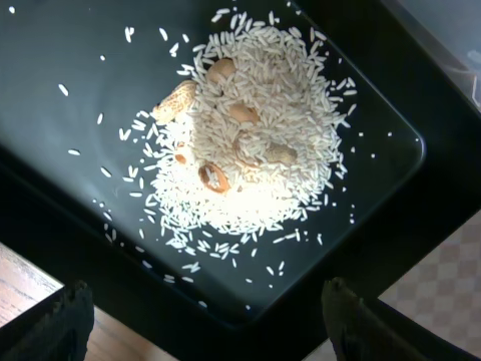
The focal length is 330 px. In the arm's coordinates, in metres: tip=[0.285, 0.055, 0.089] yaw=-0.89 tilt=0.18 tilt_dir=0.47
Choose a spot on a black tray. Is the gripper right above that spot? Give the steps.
Black tray: pixel (436, 200)
Going straight down, the gripper lands at: (198, 195)
Offset right in the picture ≈ 0.125 m
Offset up in the picture ≈ 0.003 m
Picture right, in the arm's axes = (cos(yaw), sin(yaw)) = (cos(-0.89), sin(-0.89)) = (0.629, -0.777)
Picture up, in the arm's axes = (-sin(yaw), cos(yaw)) = (0.777, 0.629)
Move = offset right · picture right + offset up · picture up = 0.125 · (0.629, -0.777) + 0.003 · (0.777, 0.629) = (0.081, -0.095) m
Goal = tip + move = (0.285, 0.055) + (0.081, -0.095) = (0.366, -0.040) m
Length of the move = √(0.081² + (-0.095)²) = 0.125 m
Lined up (within 0.02 m)? 0.125 ≥ 0.02, so no
